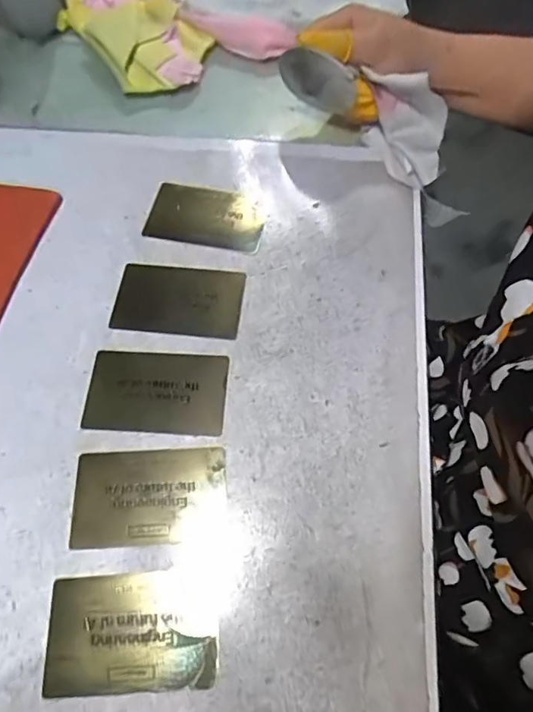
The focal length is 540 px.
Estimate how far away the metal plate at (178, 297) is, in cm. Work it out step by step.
Endpoints: (117, 295), (241, 306)
Physical size ≈ 8.3 cm
Size in pixels = √((241 − 117)² + (306 − 295)²) = 124 px
Depth = focal length × physical size ÷ size in pixels = 540 × 8.3 ÷ 124 = 36.1 cm
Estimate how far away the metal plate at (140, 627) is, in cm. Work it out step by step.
Endpoints: (47, 633), (217, 633)
Physical size ≈ 8.4 cm
Size in pixels = 217 − 47 = 170 px
Depth = focal length × physical size ÷ size in pixels = 540 × 8.4 ÷ 170 = 26.7 cm
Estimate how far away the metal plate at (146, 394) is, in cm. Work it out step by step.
Endpoints: (88, 390), (226, 396)
Physical size ≈ 8.5 cm
Size in pixels = √((226 − 88)² + (396 − 390)²) = 138 px
Depth = focal length × physical size ÷ size in pixels = 540 × 8.5 ÷ 138 = 33.3 cm
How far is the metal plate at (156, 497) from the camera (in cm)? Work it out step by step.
Endpoints: (73, 502), (224, 494)
Physical size ≈ 8.4 cm
Size in pixels = √((224 − 73)² + (502 − 494)²) = 151 px
Depth = focal length × physical size ÷ size in pixels = 540 × 8.4 ÷ 151 = 30.0 cm
